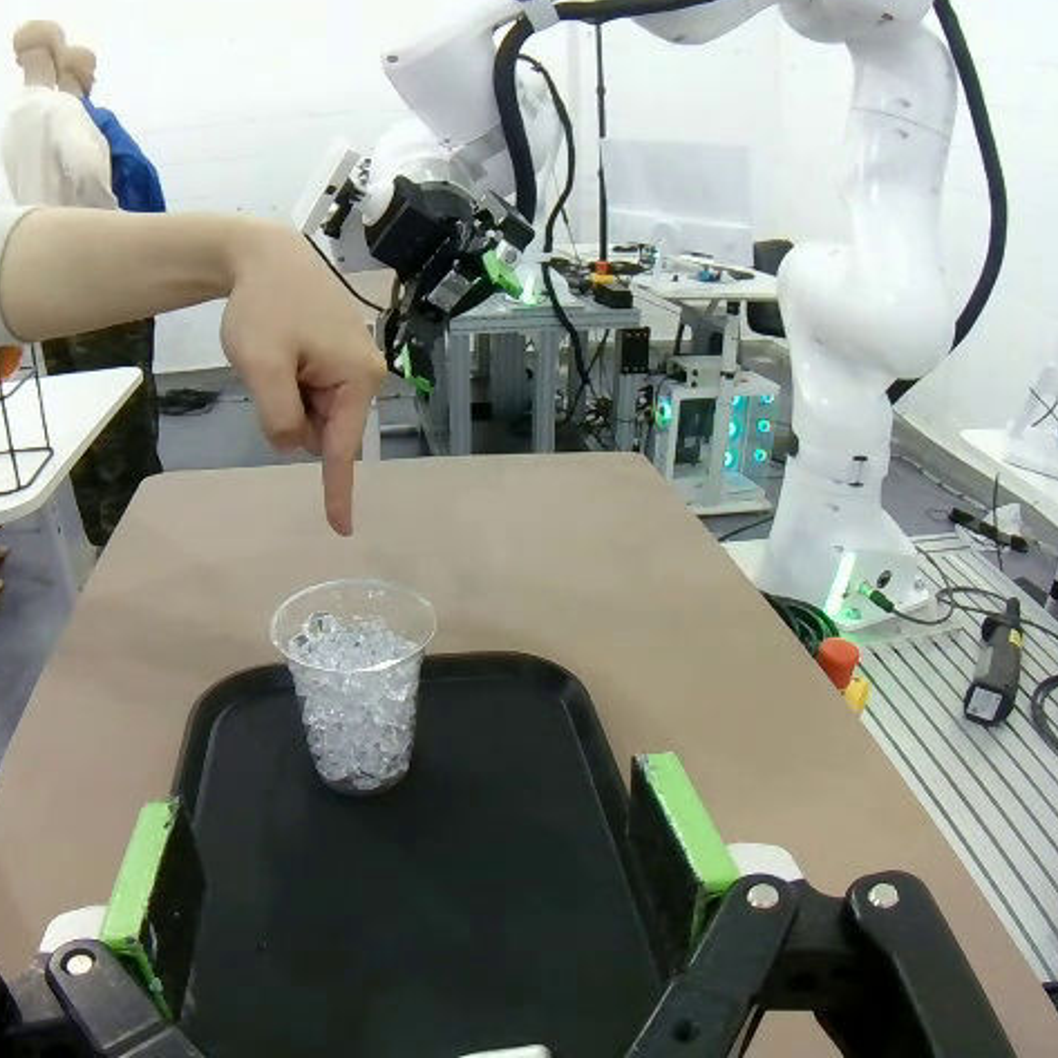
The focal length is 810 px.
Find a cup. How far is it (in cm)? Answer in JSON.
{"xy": [354, 683], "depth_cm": 41.2}
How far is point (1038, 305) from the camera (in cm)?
231.0
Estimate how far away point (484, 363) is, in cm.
317.0
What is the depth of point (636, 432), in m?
2.700
